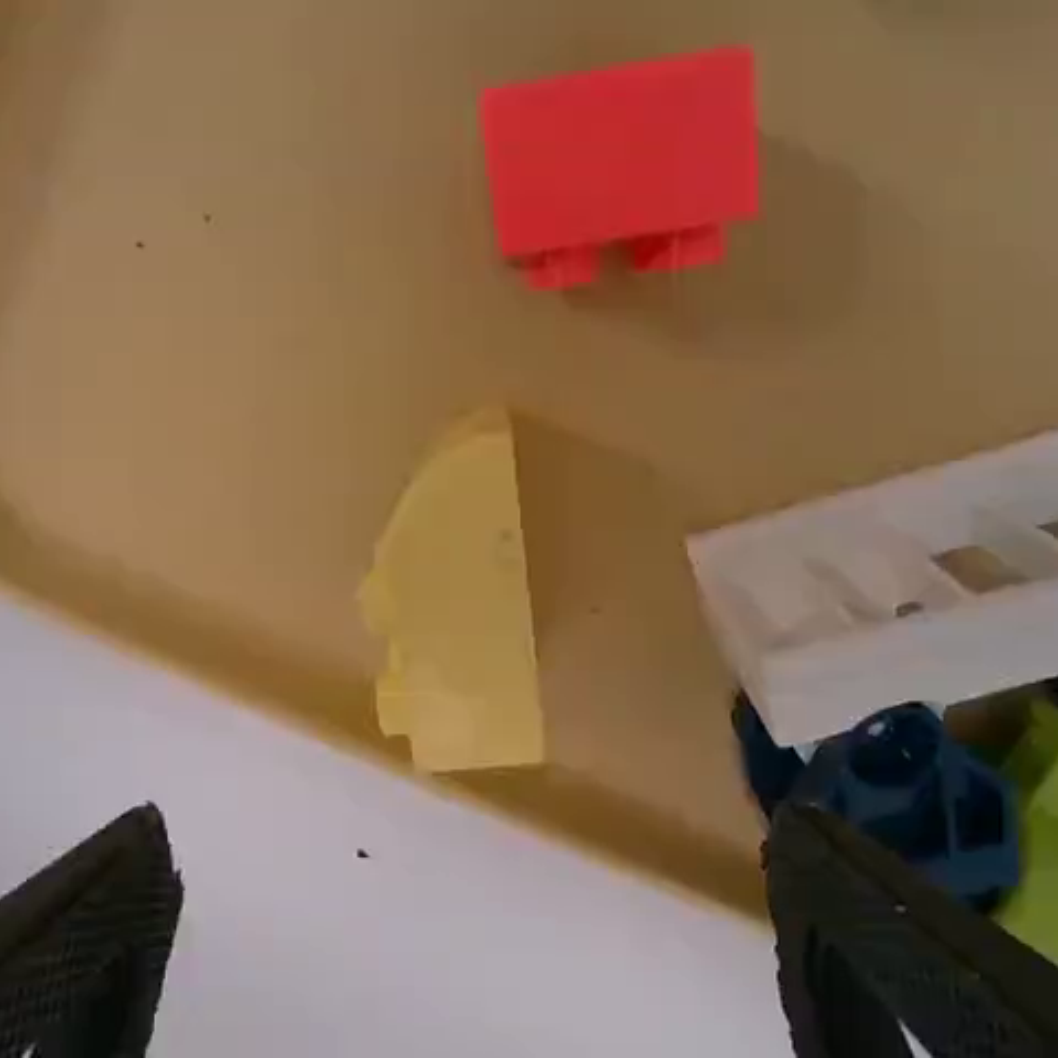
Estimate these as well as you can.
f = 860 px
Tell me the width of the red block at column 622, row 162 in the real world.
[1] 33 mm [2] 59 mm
1
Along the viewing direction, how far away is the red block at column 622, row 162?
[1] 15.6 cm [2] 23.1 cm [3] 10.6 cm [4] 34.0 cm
3
